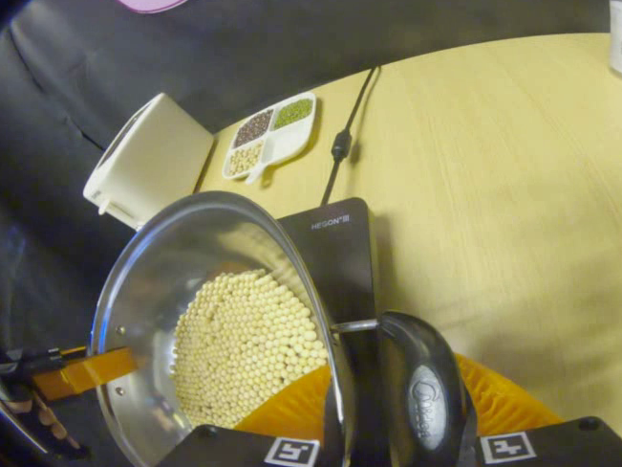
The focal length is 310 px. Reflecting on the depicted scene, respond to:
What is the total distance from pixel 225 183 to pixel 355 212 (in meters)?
0.27

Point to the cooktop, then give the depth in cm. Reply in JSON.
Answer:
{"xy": [342, 253], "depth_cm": 20.5}

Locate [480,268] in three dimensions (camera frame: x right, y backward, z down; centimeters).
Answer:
(12.5, -20.2, 3.1)

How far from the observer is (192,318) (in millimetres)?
259

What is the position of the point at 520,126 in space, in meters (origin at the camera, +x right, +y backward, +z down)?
(0.204, -0.238, -0.127)

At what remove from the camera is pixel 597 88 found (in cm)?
20.0

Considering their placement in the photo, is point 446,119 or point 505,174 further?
point 446,119

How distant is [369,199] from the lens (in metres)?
0.29

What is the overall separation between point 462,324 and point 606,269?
0.400 ft

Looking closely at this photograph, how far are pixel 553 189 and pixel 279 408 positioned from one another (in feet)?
0.86

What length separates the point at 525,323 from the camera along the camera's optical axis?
163mm

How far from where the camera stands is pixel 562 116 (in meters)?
0.21

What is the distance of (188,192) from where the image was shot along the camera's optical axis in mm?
433

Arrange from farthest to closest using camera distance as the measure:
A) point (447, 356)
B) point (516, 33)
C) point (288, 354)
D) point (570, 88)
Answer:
point (516, 33) > point (570, 88) > point (288, 354) > point (447, 356)

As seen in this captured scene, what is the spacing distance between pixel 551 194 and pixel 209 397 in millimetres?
343

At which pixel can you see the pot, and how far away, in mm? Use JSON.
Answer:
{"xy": [161, 281], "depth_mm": 264}

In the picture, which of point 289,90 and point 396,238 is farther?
point 289,90

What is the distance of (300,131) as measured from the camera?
0.37 m

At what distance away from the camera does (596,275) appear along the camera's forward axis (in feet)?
0.47
